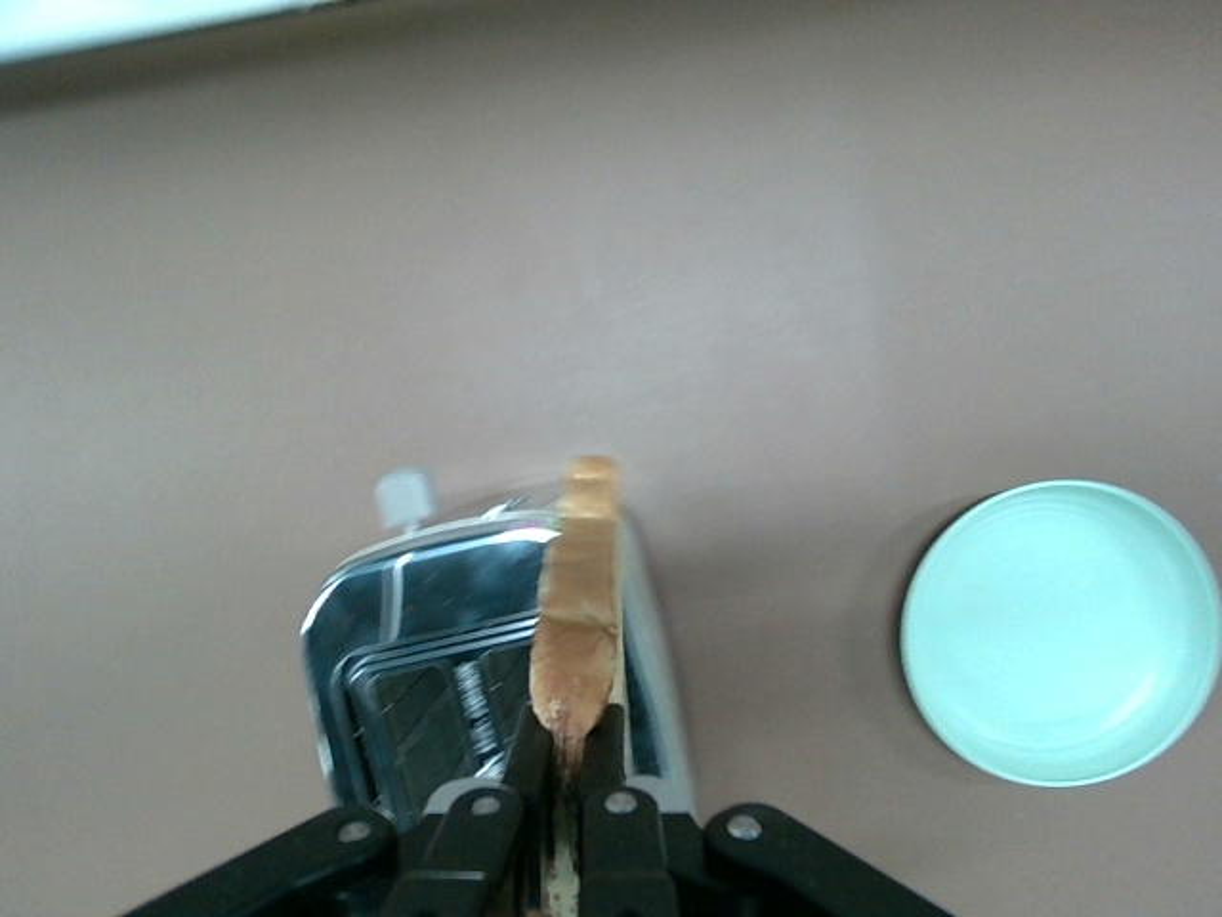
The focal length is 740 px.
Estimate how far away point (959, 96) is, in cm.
47.4
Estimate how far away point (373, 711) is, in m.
0.33
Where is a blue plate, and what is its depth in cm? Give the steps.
Position in the image: (1058, 635)
Opposite edges: (1061, 482), (1061, 786)
Size in the image = 786 - 482 = 304 px
Physical size ≈ 19.8 cm
Distance = focal length * physical size / size in the image = 740 * 19.8 / 304 = 48.2 cm
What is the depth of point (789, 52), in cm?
47.8
